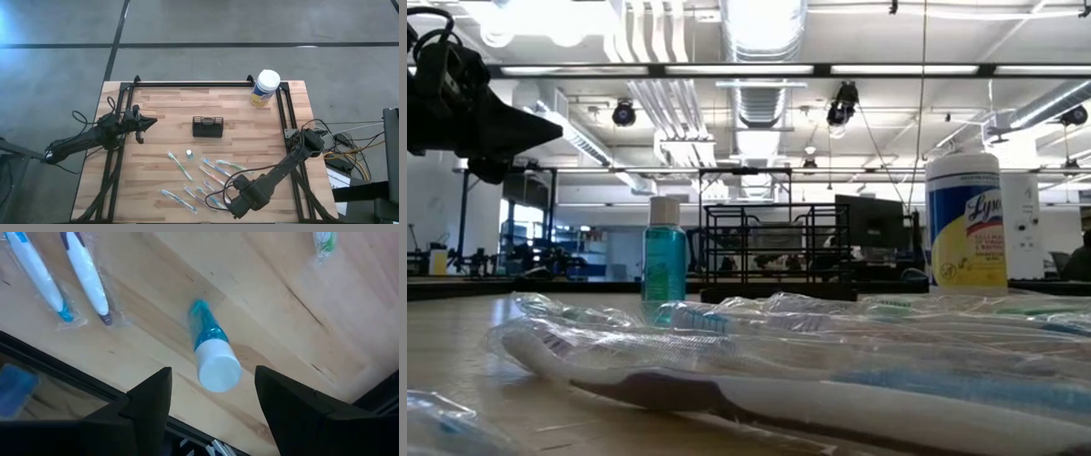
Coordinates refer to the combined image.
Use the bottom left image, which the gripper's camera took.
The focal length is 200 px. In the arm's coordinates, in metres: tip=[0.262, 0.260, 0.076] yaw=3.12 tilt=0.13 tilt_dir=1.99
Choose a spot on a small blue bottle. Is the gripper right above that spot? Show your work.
Small blue bottle: pixel (209, 350)
Going straight down, the gripper lands at: (217, 376)
Gap right in the picture ~ -0.004 m
Gap up in the picture ~ 0.013 m
Picture right, in the arm's axes = (cos(yaw), sin(yaw)) = (cos(3.12), sin(3.12)) = (-1.000, 0.022)
Picture up, in the arm's axes = (-sin(yaw), cos(yaw)) = (-0.022, -1.000)
Move = gap right * picture right + gap up * picture up = -0.004 * (-1.000, 0.022) + 0.013 * (-0.022, -1.000) = (0.004, -0.013) m
Goal = tip + move = (0.262, 0.260) + (0.004, -0.013) = (0.266, 0.247) m
Distance to move = sqrt(0.004**2 + (-0.013)**2) = 0.014 m
Lined up (within 0.02 m)? 0.014 < 0.02, so yes
